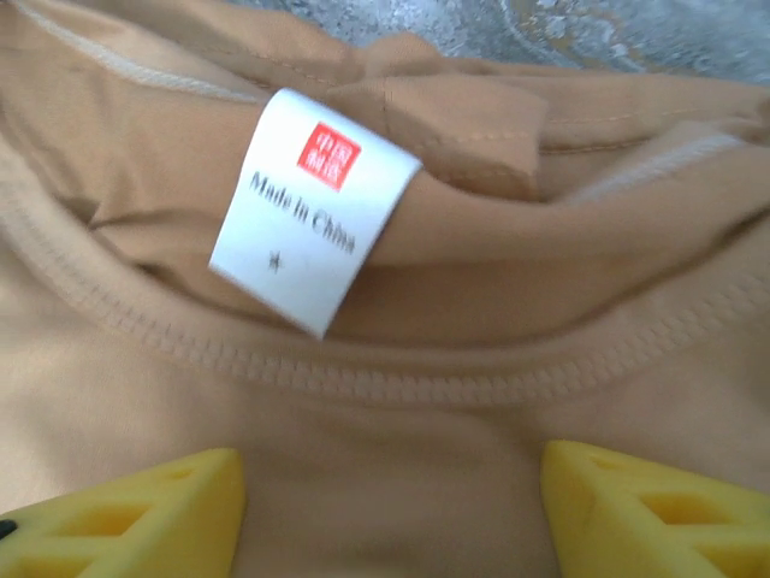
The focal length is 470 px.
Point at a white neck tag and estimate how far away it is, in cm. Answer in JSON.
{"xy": [315, 226], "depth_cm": 7.5}
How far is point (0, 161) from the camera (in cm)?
10.5
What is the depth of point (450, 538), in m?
0.092
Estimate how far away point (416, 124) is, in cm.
8.5
